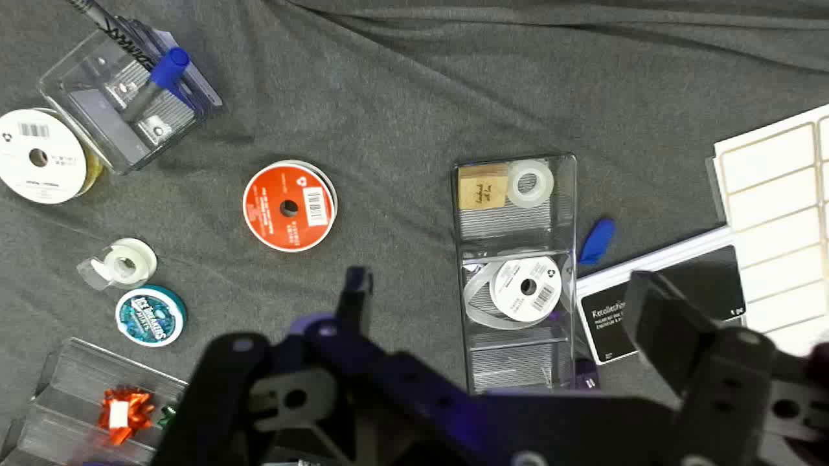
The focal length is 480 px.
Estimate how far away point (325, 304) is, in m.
0.585
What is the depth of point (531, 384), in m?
0.623
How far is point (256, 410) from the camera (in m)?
0.101
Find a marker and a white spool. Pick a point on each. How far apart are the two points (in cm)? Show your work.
Marker: pixel (119, 33), depth: about 38.2 cm
White spool: pixel (528, 199), depth: about 53.7 cm
Difference in the image plane: about 38.5 cm
Depth difference = 53.7 - 38.2 = 15.5 cm
Straight-line distance = sqrt(difference in the image plane^2 + depth difference^2) = sqrt(38.5^2 + 15.5^2) = 41.5 cm
